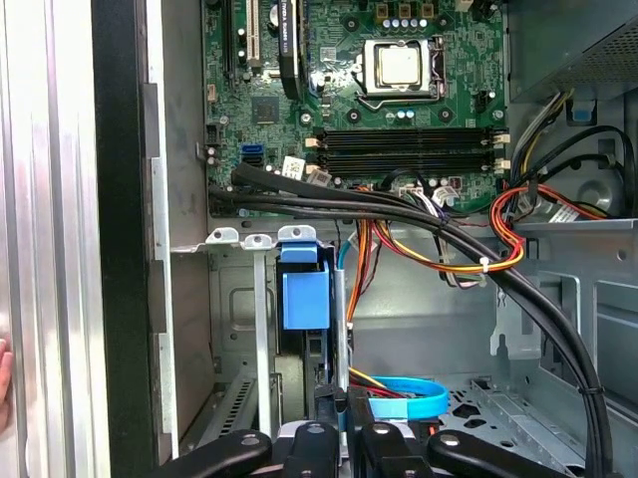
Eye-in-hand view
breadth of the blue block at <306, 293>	2.0 cm.
